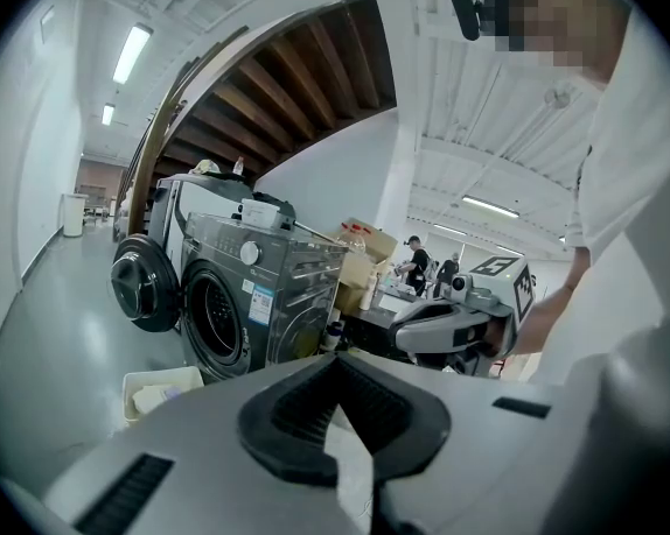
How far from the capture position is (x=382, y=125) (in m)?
1.63

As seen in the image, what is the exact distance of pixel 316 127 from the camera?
172.0 cm

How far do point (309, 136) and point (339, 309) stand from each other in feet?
6.32

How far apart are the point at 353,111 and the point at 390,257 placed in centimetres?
164.4

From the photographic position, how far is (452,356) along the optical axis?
16.7cm

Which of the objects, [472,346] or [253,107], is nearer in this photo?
[472,346]

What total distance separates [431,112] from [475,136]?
2.230 feet

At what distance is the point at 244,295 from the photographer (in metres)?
0.48

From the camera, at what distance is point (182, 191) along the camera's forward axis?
0.80 metres

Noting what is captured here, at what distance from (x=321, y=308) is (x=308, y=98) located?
1.83 meters

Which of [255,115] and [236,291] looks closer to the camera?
[236,291]

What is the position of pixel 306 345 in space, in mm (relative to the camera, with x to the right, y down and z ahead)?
(-133, 367, 784)

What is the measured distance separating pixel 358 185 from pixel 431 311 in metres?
1.88

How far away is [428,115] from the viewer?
5.183 ft

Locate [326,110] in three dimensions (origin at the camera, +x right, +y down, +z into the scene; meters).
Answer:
(-0.087, -1.627, 1.442)

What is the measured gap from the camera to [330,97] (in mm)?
1344

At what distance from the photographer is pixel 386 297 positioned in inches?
52.59

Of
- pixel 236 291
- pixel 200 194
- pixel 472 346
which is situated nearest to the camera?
pixel 472 346

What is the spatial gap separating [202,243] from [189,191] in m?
0.56

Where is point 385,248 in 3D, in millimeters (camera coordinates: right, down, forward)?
(485, -177, 1640)

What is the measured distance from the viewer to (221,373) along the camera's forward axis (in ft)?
1.97

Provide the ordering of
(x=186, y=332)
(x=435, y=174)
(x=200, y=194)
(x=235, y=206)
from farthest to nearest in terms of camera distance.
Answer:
(x=435, y=174) > (x=235, y=206) > (x=200, y=194) > (x=186, y=332)

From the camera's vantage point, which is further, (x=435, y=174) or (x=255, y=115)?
(x=435, y=174)
